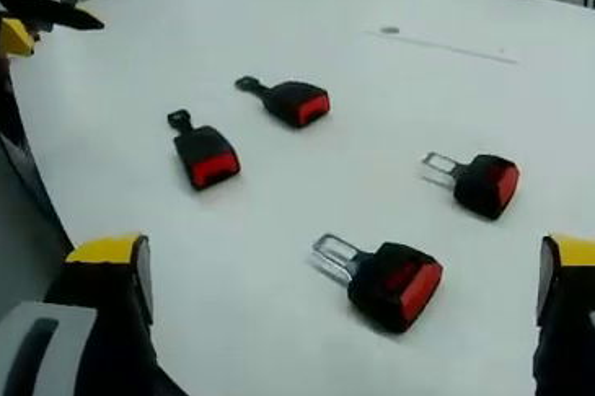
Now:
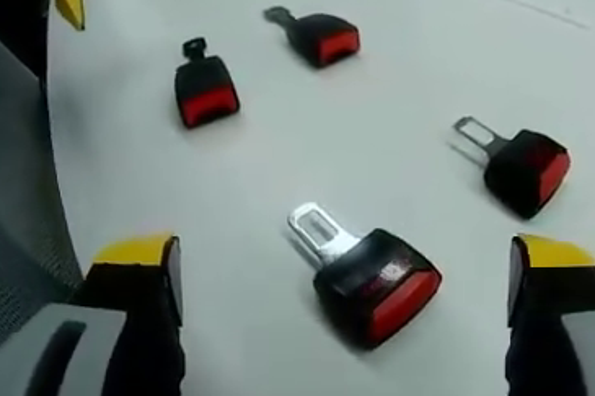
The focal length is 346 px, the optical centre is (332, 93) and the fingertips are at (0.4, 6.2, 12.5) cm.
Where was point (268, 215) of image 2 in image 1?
[290, 251]
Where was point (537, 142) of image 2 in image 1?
[490, 162]
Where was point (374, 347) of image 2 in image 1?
[405, 330]
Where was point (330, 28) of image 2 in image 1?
[302, 94]
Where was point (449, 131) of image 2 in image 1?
[419, 166]
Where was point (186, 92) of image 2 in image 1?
[191, 159]
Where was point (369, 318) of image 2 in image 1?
[398, 302]
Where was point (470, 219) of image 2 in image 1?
[450, 227]
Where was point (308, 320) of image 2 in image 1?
[346, 322]
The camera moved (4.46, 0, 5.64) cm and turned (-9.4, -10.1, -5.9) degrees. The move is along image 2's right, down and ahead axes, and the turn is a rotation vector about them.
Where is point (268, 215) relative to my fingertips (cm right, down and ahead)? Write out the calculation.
Same point in image 1: (290, 251)
Lens distortion: noticeable, but triangulation still works here
Corrected for the turn = (290, 251) rotated by (9.4, 10.1, 5.9) degrees = (340, 184)
Disparity in x = 340 - 268 = 72 px
Pixels from centre = 340 - 332 = 8 px
Depth = (focal length * move right - pixels from centre * move ahead) / disparity = (346 * 4.46 - 8 * 5.64) / 72 = (1543.16 - 45.12) / 72 = 1498.04 / 72 = 20.8 cm
Right of the camera ≈ -4.1 cm
Down from the camera ≈ 7.7 cm
From the fingertips = (right, down, depth) - fingertips = (-4.1, 7.7, 20.8) - (0.4, 6.2, 12.5) = (-4.5, 1.5, 8.3) cm
Is that point where the fingertips would close? no
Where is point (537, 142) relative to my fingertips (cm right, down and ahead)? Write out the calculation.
Same point in image 1: (490, 162)
Lens distortion: too large to triangulate
Depth by eye ≈ 20.6 cm
Right of the camera ≈ 14.0 cm
Down from the camera ≈ 3.3 cm
From the fingertips = (right, down, depth) - fingertips = (14.0, 3.3, 20.6) - (0.4, 6.2, 12.5) = (13.6, -2.9, 8.1) cm
Is that point where the fingertips would close? no
